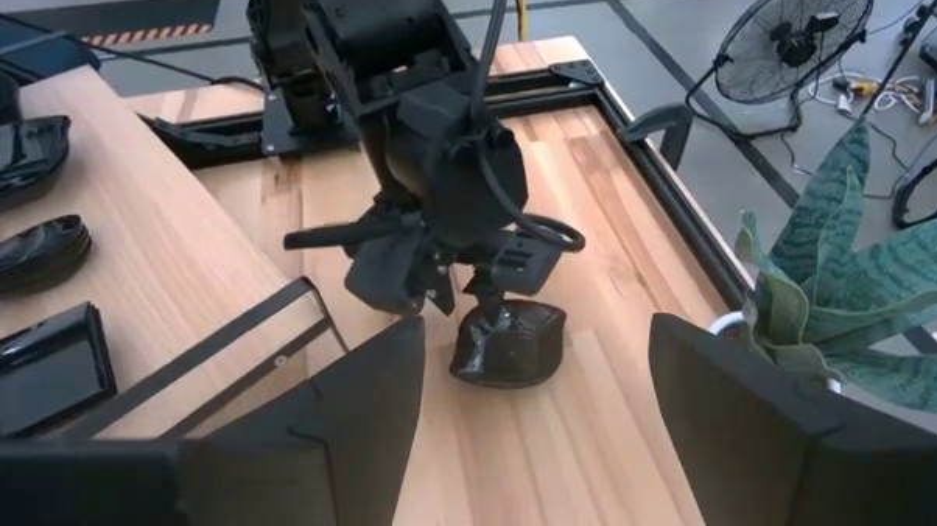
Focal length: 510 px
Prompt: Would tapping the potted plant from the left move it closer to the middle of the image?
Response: no

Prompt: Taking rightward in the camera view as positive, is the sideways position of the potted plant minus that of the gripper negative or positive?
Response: positive

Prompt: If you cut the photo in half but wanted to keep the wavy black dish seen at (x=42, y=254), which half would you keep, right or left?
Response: left

